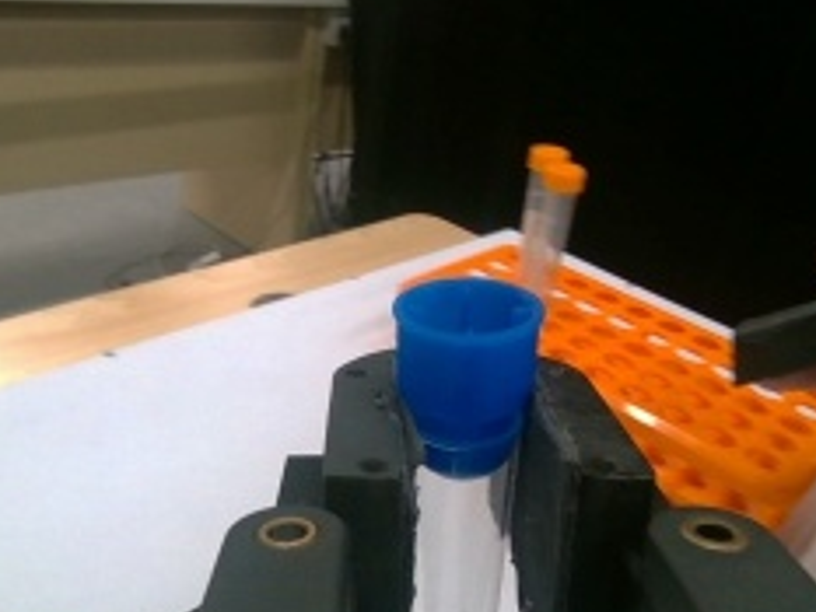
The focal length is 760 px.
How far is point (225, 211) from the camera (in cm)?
216.3
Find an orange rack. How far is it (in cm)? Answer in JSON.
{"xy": [737, 442], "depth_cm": 36.2}
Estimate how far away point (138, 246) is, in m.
2.064
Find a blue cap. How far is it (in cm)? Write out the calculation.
Pixel: (443, 309)
Endpoints: (467, 278), (467, 477)
Apparent size = 477 − 278 = 199 px
Real size ≈ 2.7 cm
Depth = focal length × real size ÷ apparent size = 760 × 2.7 ÷ 199 = 10.3 cm
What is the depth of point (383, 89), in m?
1.418
